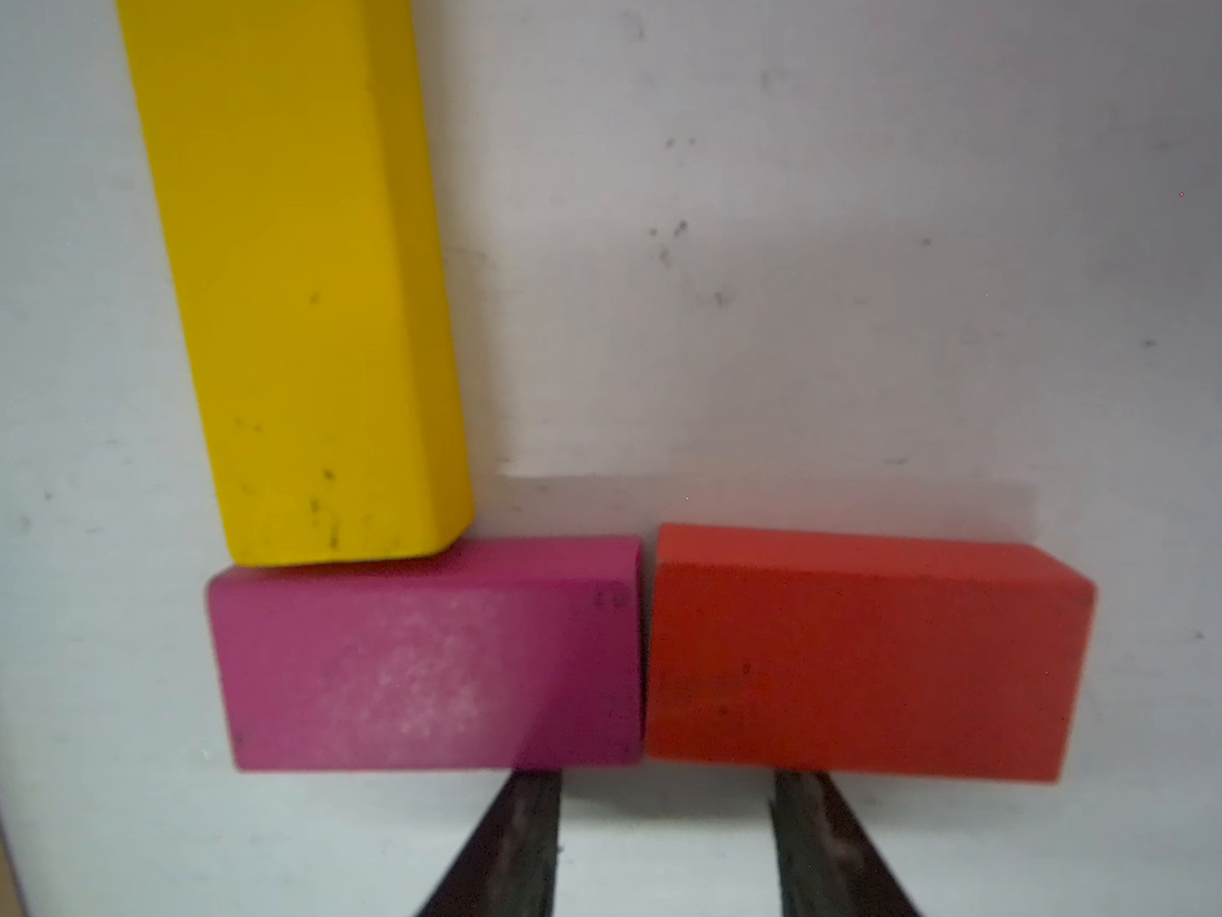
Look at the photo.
Query: Sanity check: how long is the magenta block located at x=425, y=651 really?
Result: 59 mm
Query: How wide must the gripper open to fit around the magenta block located at x=425, y=651?
Result: 29 mm
Query: What's the distance to the yellow bar from the camera position?
Result: 70 mm
Query: Along the viewing direction, how far away is the red block located at x=863, y=651?
Result: 76 mm
